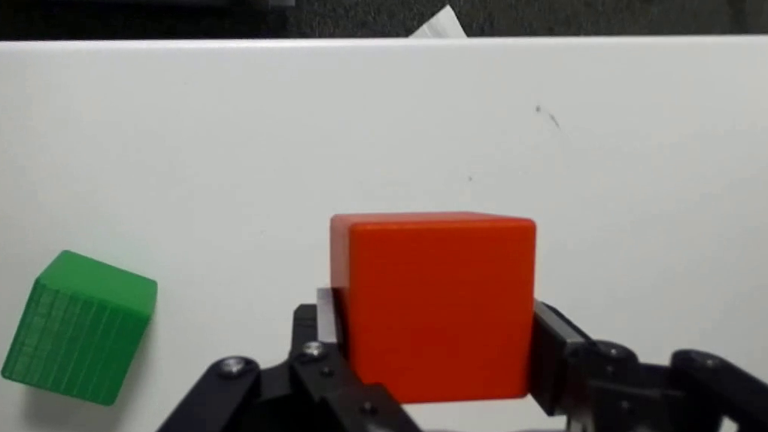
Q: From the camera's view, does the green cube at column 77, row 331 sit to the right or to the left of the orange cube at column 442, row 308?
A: left
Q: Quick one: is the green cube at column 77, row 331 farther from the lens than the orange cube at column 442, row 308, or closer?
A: farther
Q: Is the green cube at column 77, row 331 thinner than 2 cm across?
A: no
